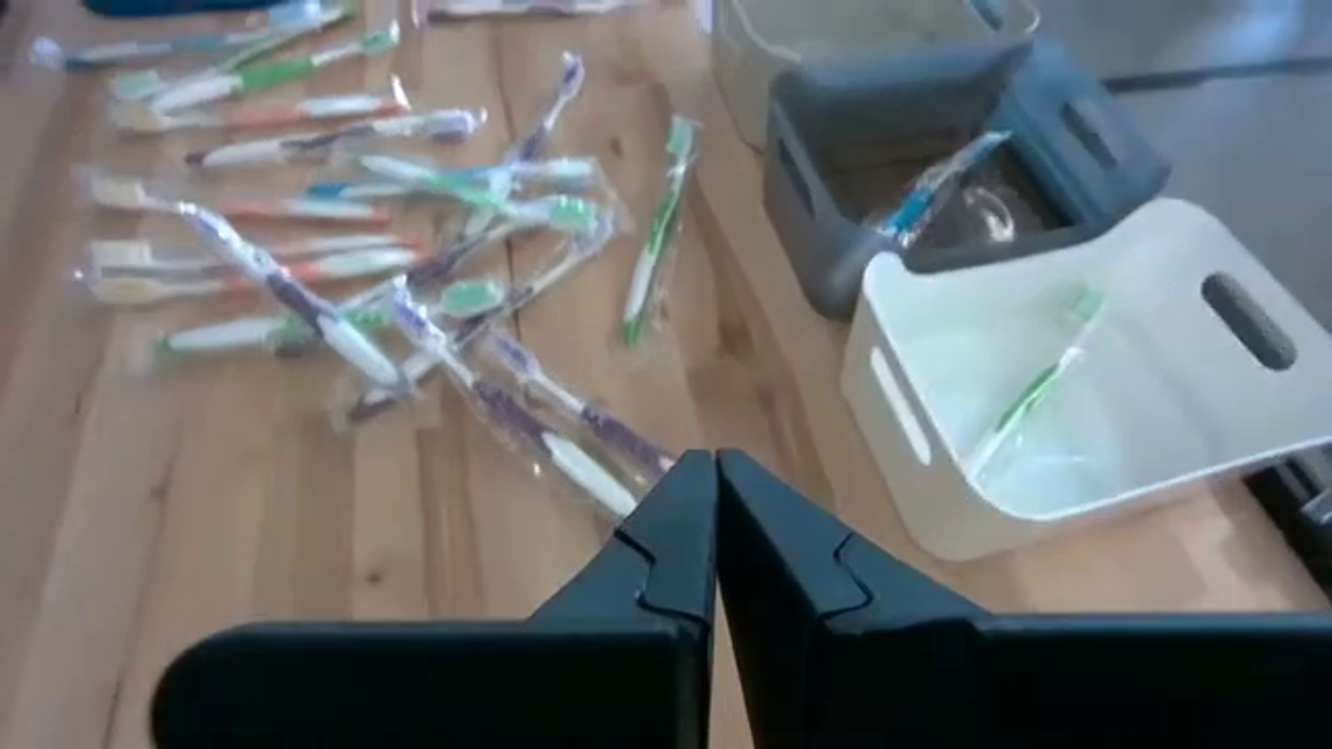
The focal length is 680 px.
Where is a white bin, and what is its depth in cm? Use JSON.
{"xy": [1168, 412], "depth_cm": 36.3}
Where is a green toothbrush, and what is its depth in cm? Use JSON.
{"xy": [681, 127], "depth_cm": 47.3}
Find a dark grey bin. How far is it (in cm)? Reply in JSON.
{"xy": [871, 117], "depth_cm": 42.8}
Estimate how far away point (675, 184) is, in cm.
44.7
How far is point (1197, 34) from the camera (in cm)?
207.8
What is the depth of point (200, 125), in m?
0.468
